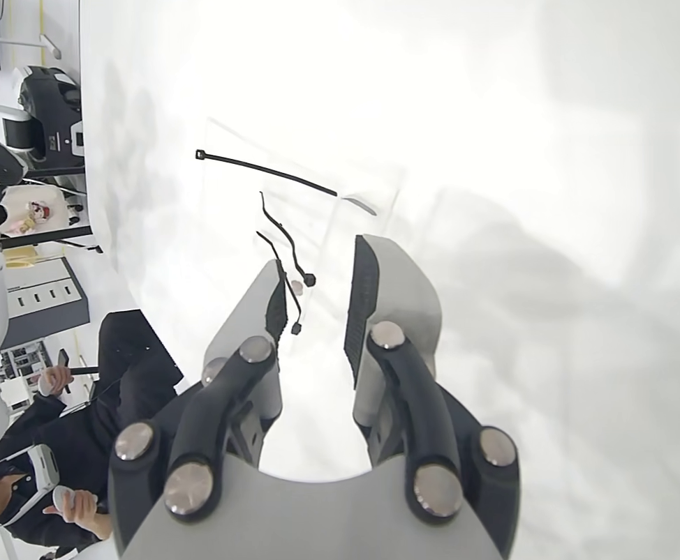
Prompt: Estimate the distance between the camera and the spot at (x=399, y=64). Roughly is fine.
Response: ~13 centimetres.

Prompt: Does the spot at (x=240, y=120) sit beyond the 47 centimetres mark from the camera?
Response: Nope.

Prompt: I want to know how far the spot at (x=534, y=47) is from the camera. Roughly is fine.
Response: ~10 centimetres.

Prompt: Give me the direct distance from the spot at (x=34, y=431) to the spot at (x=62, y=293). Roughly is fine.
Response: ~180 centimetres.

